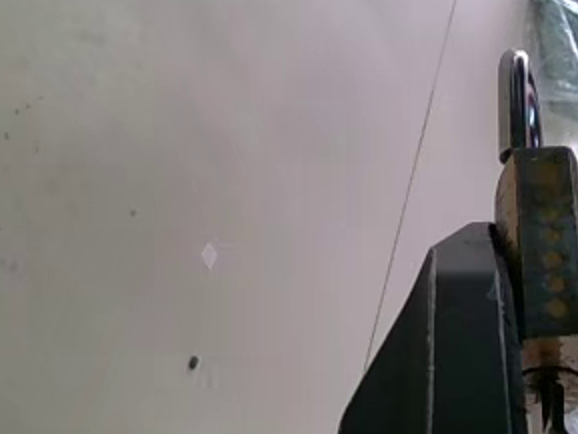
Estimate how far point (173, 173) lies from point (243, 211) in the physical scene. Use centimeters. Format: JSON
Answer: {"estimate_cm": 3.4}
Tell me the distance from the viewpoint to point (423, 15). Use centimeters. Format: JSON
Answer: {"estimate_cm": 36.4}
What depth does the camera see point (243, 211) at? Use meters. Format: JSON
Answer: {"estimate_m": 0.235}
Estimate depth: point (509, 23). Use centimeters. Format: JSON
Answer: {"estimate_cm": 47.5}
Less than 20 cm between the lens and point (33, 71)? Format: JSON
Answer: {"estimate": true}
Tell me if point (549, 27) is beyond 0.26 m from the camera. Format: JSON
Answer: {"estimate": true}
